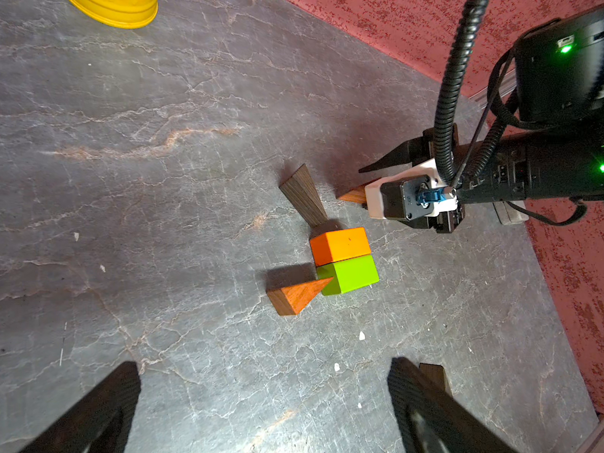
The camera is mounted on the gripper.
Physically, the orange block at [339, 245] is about 0.07 m in length.
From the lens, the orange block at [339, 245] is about 0.27 m away.
